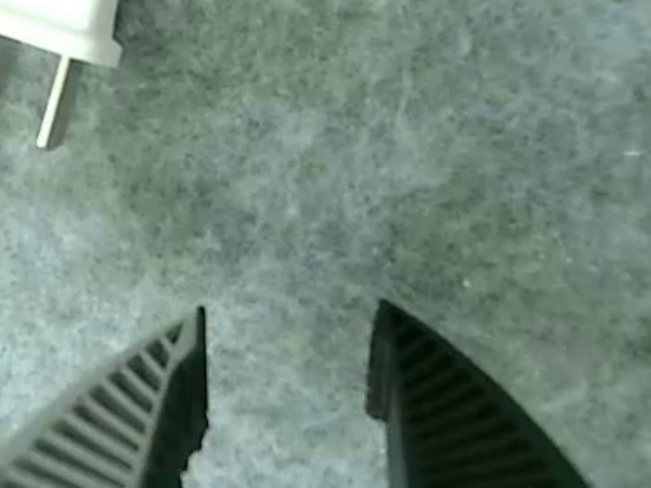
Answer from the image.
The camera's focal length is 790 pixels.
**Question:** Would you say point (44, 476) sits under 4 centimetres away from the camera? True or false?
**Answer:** false

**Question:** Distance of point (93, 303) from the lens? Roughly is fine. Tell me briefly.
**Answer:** The depth is 14 centimetres.

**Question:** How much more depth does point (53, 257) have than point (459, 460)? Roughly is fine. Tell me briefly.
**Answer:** Looks like 5 centimetres.

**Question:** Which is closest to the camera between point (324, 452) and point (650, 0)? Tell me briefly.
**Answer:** Point (650, 0), I think.

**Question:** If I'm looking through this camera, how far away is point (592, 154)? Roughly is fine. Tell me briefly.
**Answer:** Maybe 13 centimetres.

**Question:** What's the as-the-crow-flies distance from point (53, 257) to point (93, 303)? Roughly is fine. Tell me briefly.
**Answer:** Roughly 1 centimetre in a straight line.

